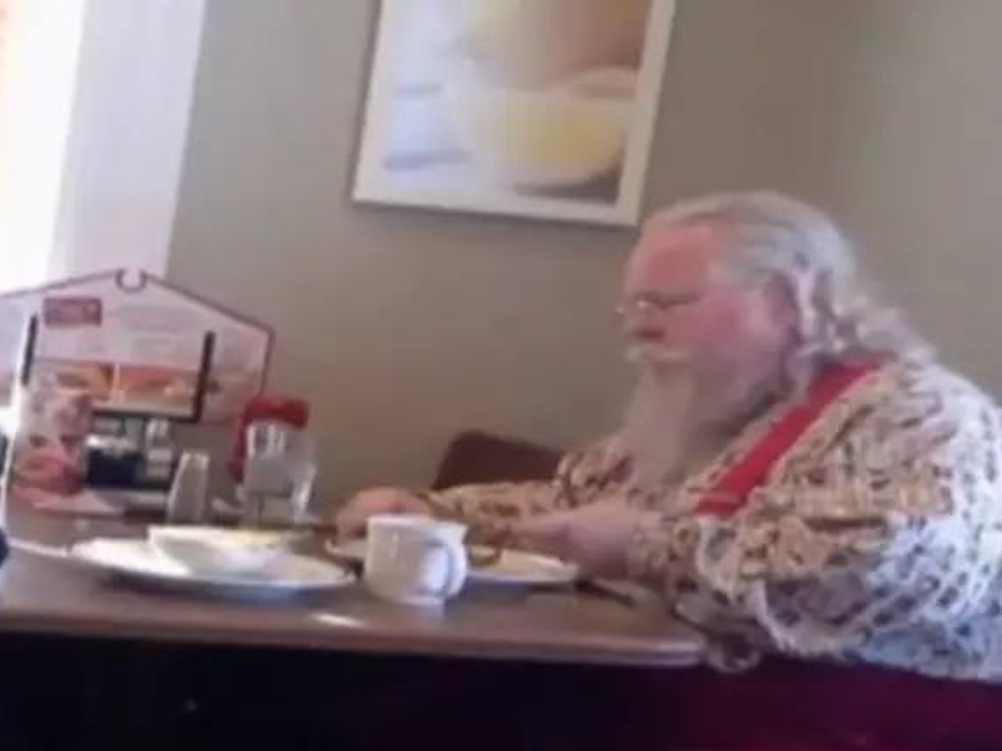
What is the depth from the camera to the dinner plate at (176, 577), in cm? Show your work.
Edge pixels: (74, 558), (355, 583)
Actual size across the line of sight ≈ 27.2 cm
Size in pixels = √((355 - 74)² + (583 - 558)²) = 282 px
Focal length ≈ 2390 px
Depth = focal length × actual size / size in pixels = 2390 × 27.2 / 282 = 230.5 cm
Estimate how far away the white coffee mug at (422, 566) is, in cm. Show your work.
Edge pixels: (362, 560), (468, 560)
Actual size across the line of sight ≈ 10.6 cm
Size in pixels = 468 - 362 = 106 px
Depth = focal length × actual size / size in pixels = 2390 × 10.6 / 106 = 239.0 cm
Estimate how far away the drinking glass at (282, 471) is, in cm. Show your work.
Edge pixels: (277, 421), (278, 523)
Actual size across the line of sight ≈ 12.1 cm
Size in pixels = √((278 - 277)² + (523 - 421)²) = 102 px
Depth = focal length × actual size / size in pixels = 2390 × 12.1 / 102 = 283.5 cm
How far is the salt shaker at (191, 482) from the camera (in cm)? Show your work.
Edge pixels: (189, 449), (187, 523)
Actual size across the line of sight ≈ 8.6 cm
Size in pixels = √((189 - 187)² + (523 - 449)²) = 74 px
Depth = focal length × actual size / size in pixels = 2390 × 8.6 / 74 = 277.8 cm
